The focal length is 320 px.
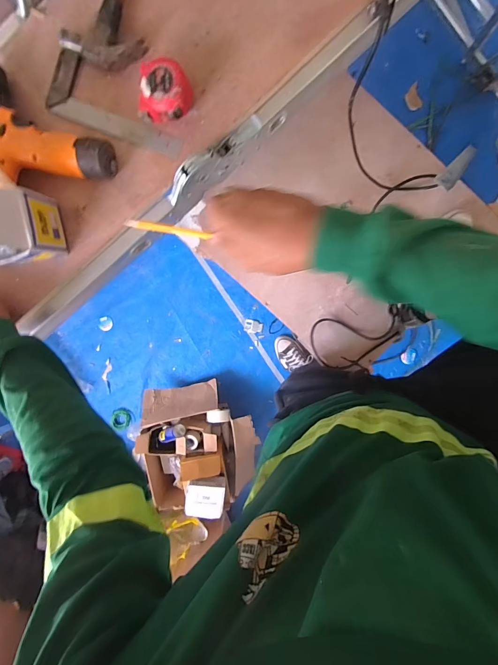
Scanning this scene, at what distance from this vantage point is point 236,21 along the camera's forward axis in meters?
0.42

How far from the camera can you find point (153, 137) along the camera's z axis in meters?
0.45

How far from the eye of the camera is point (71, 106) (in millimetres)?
449

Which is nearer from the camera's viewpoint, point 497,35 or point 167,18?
point 167,18

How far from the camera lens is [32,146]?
1.366 feet

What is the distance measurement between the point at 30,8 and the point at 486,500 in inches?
30.12

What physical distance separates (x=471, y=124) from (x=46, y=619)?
1773mm

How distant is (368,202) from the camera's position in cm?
77.6

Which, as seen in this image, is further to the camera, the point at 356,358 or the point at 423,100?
the point at 423,100

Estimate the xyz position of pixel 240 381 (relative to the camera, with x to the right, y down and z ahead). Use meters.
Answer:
(-0.040, 0.224, 1.473)

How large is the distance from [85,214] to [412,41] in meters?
1.46

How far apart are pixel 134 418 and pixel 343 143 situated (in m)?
1.35

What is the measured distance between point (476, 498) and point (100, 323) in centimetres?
148.5

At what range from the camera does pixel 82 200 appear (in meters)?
0.47

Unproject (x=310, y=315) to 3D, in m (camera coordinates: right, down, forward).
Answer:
(0.160, -0.044, 0.836)

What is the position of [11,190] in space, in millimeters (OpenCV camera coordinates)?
(-282, -168, 382)

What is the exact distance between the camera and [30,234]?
0.40m

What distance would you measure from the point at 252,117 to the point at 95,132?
0.22 m

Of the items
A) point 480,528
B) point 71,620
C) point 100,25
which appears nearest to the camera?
point 480,528

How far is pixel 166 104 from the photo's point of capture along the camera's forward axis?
407 millimetres

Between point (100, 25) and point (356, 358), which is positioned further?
point (356, 358)

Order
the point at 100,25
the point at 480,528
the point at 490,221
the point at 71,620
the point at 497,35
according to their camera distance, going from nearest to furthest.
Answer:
1. the point at 480,528
2. the point at 71,620
3. the point at 100,25
4. the point at 490,221
5. the point at 497,35

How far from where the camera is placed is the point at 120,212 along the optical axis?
0.47 metres
